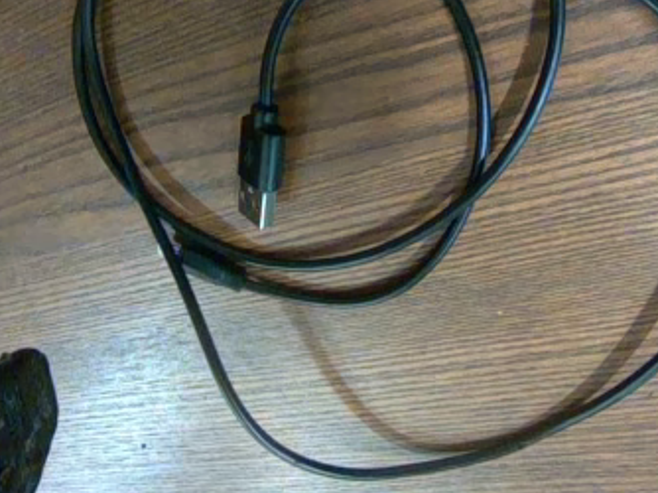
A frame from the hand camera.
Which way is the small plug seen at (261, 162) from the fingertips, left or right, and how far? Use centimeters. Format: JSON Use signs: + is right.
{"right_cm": -2.9}

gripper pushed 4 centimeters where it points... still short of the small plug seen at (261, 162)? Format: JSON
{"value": true}

